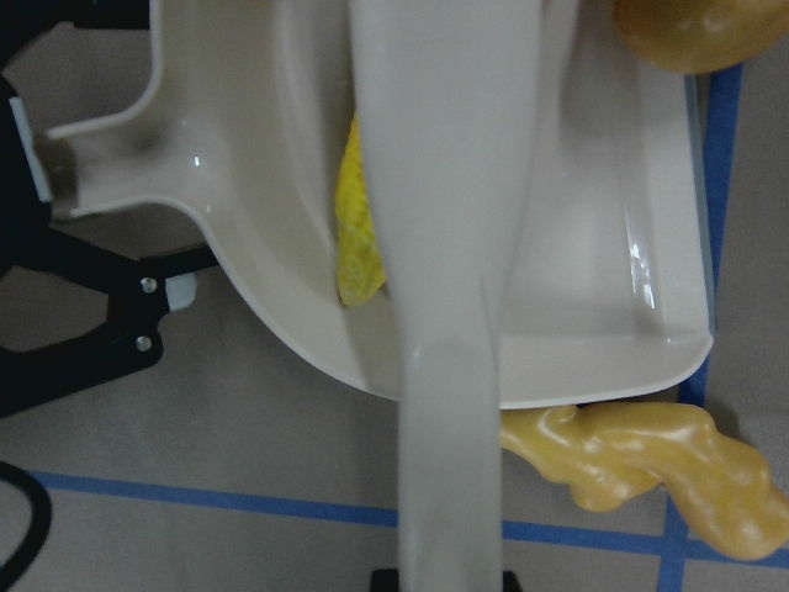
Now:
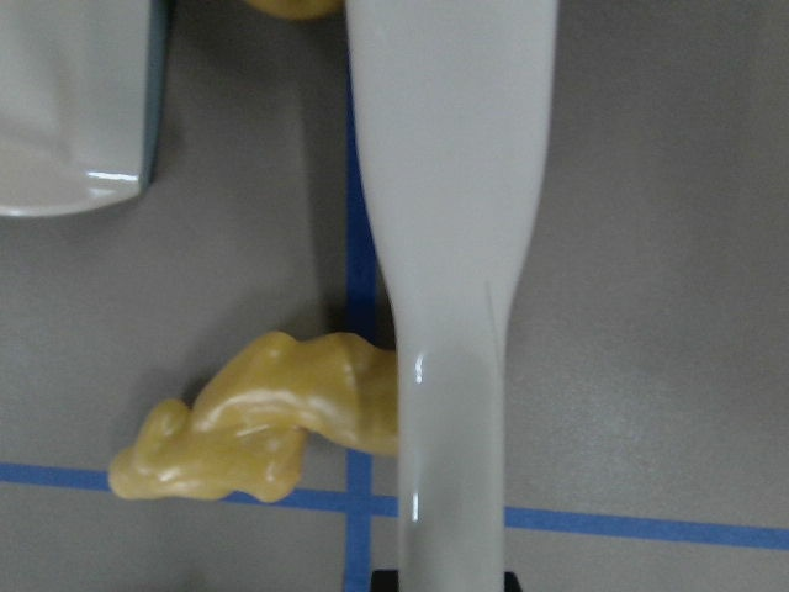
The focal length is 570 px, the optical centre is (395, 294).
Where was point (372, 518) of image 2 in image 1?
[686, 561]
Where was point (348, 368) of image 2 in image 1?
[706, 422]
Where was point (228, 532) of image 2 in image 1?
[549, 572]
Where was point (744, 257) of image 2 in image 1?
out of view
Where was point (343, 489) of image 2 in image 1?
[659, 534]
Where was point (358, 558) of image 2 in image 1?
out of view
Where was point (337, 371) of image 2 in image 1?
[696, 425]
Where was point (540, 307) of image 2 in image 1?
out of view
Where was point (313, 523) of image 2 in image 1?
[632, 566]
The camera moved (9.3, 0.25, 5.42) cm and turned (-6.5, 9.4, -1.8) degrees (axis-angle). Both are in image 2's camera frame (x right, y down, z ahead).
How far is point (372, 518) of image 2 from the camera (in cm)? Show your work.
Same point in image 1: (686, 561)
Lens distortion: small
Corrected for the turn = (686, 561) rotated by (6.5, -9.4, 1.8) degrees = (560, 478)
Parallax in x = 560 - 372 = 188 px
Pixels from centre = 560 - 395 = 165 px
Depth = (focal length * move right - pixels from centre * move ahead) / parallax = (570 * 9.3 - 165 * 5.42) / 188 = (5301 - 894.3) / 188 = 4406.7 / 188 = 23.4 cm
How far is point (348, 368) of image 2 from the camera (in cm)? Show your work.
Same point in image 1: (706, 422)
Lens distortion: small
Corrected for the turn = (706, 422) rotated by (6.5, -9.4, 1.8) degrees = (586, 356)
Parallax in x = 586 - 348 = 238 px
Pixels from centre = 586 - 395 = 191 px
Depth = (focal length * move right - pixels from centre * move ahead) / parallax = (570 * 9.3 - 191 * 5.42) / 238 = (5301 - 1035.22) / 238 = 4265.78 / 238 = 17.9 cm
